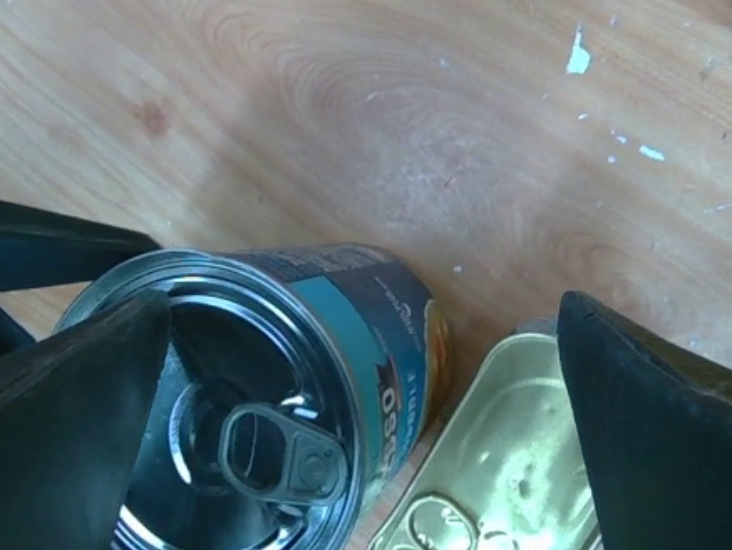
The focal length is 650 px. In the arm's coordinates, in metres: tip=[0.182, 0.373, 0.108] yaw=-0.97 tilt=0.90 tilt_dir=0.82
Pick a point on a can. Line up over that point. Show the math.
Can: at (304, 378)
Spot straight below the gripper: (378, 303)
Error right in the picture ≈ -0.010 m
Error up in the picture ≈ -0.014 m
Picture right, in the arm's axes = (cos(yaw), sin(yaw)) = (cos(-0.97), sin(-0.97)) = (0.565, -0.825)
Picture up, in the arm's axes = (-sin(yaw), cos(yaw)) = (0.825, 0.565)
Move = error right × picture right + error up × picture up = -0.010 × (0.565, -0.825) + (-0.014) × (0.825, 0.565) = (-0.017, 0.000) m
New position = tip + move = (0.182, 0.373) + (-0.017, 0.000) = (0.165, 0.373) m
Length of the move = √((-0.017)² + 0.000²) = 0.017 m
Lined up already (within 0.02 m)? 0.017 < 0.02, so yes
